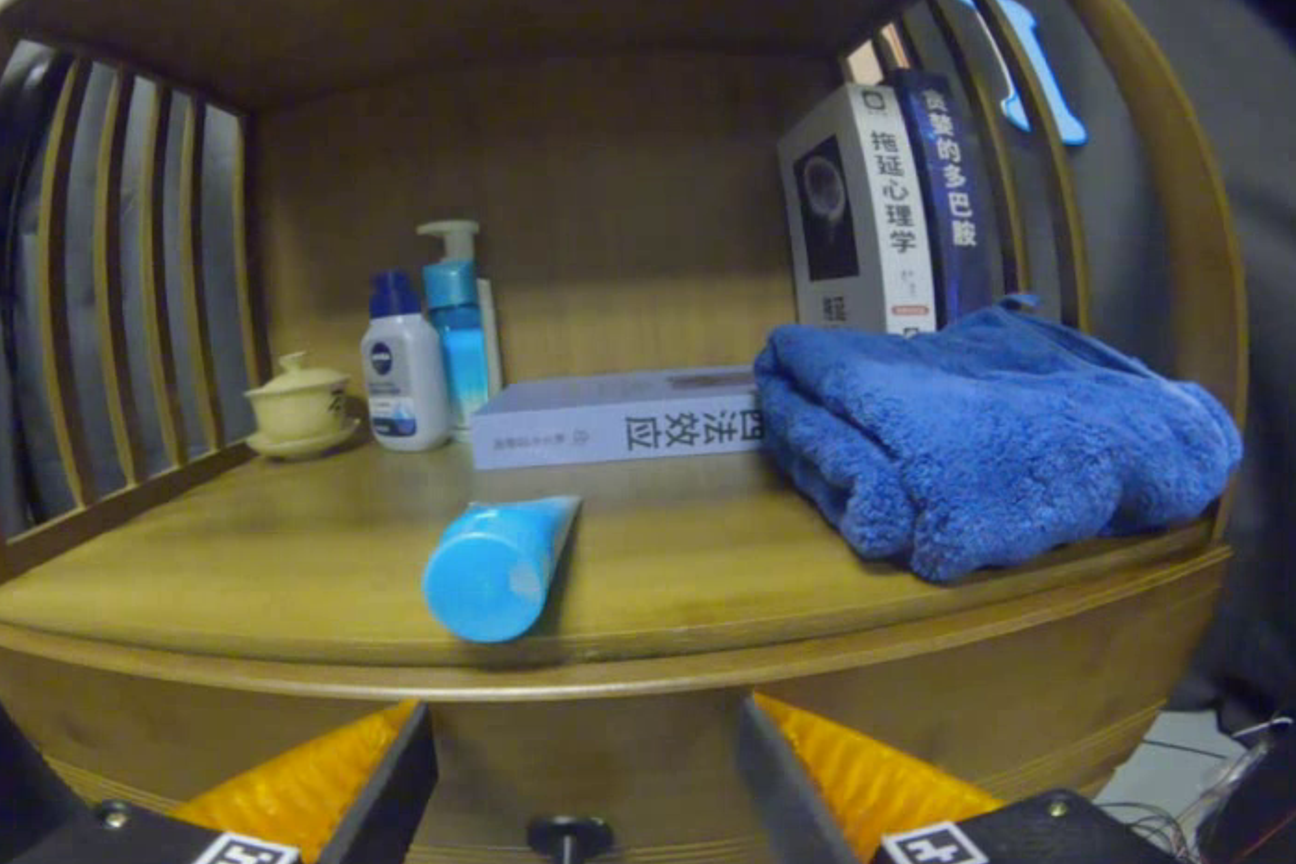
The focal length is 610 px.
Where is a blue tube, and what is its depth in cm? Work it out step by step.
Location: (490, 562)
Opposite edges: (439, 540), (551, 578)
Span in pixels = sqrt((551 - 439)^2 + (578 - 540)^2) = 118 px
Actual span: about 2.9 cm
Depth = focal length * actual span / span in pixels = 610 * 2.9 / 118 = 15.0 cm
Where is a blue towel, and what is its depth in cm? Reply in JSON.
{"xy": [985, 442], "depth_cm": 14.8}
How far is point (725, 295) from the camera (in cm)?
48.4
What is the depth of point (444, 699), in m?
0.145
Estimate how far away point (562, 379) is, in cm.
48.4
